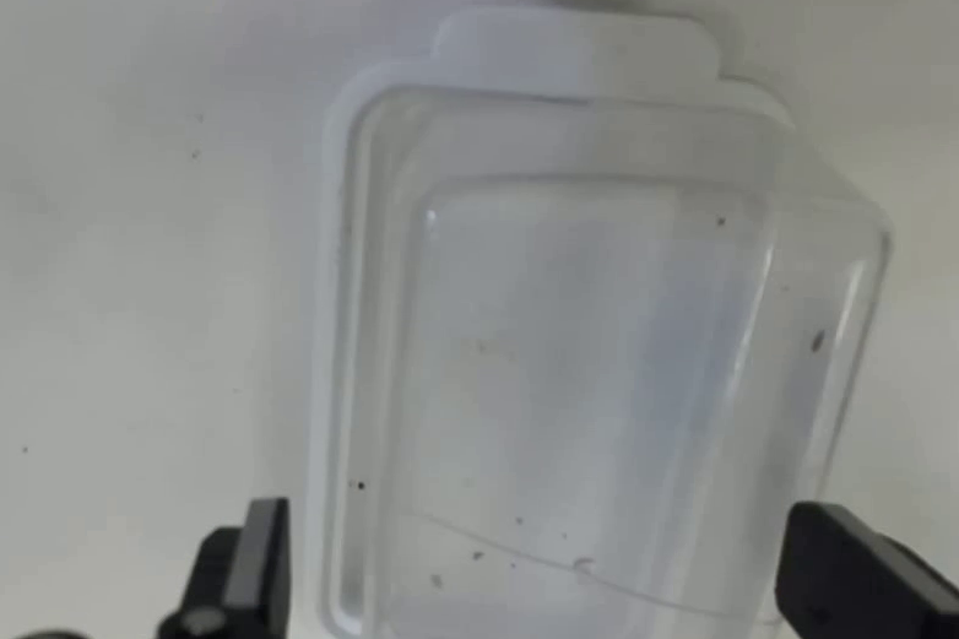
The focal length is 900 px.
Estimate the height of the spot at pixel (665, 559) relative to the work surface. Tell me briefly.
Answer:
It's 0.0 centimetres up.
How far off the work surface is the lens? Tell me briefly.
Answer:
The camera is at 21.7 centimetres.
